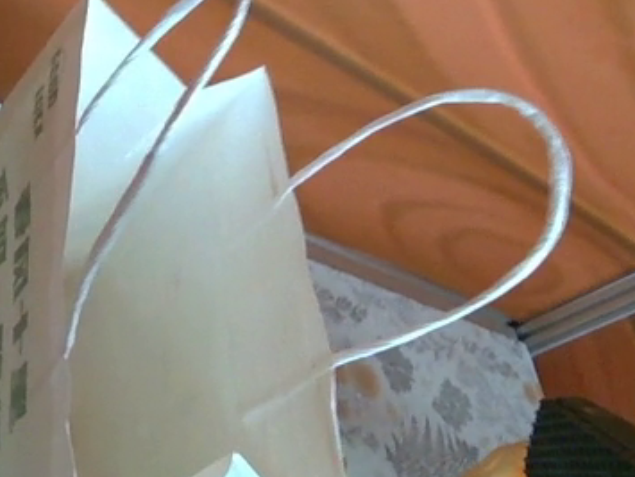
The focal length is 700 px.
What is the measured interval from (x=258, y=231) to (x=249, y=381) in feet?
0.196

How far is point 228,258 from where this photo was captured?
0.961 feet

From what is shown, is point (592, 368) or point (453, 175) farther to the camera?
point (592, 368)

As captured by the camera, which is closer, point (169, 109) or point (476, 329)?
point (169, 109)

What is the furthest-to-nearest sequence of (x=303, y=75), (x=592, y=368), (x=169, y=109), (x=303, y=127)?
(x=592, y=368) → (x=303, y=127) → (x=303, y=75) → (x=169, y=109)

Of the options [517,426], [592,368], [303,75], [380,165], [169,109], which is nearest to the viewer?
[169,109]

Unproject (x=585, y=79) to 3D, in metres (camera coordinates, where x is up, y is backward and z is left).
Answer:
(0.144, -0.654, -0.238)

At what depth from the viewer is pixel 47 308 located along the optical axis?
0.632 feet

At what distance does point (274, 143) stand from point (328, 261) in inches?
18.45

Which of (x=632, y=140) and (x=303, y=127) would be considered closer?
(x=303, y=127)

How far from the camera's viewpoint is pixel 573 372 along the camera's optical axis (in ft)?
3.257

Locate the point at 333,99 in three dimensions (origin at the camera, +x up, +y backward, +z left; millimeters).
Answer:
(124, -624, -13)

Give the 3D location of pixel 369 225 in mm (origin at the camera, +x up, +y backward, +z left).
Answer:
(15, -801, -56)

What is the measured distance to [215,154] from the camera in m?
0.307

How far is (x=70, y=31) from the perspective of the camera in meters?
0.244

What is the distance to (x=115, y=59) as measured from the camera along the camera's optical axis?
247mm

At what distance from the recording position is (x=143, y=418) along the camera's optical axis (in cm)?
29.6

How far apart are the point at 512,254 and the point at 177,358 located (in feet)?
2.198

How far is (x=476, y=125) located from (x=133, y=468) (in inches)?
19.67

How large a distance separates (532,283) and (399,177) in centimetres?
31.5

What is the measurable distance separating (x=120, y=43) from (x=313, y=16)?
0.318 metres

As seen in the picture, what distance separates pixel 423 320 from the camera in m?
0.833

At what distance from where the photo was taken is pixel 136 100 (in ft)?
0.875
